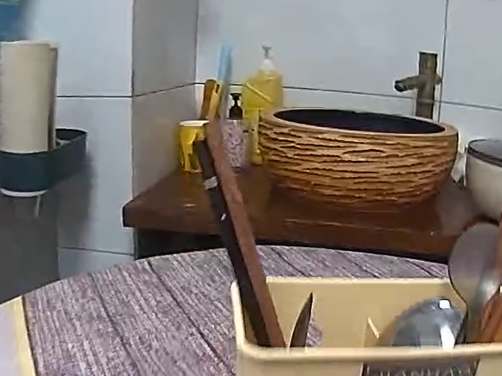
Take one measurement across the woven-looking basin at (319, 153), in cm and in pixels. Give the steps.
True span ≈ 33.6 cm
Opposite edges: (260, 149), (451, 167)
Apparent span = √((451 − 260)² + (167 − 149)²) = 192 px
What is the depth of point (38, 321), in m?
0.512
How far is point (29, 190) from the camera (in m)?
0.778
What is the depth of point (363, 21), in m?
1.158
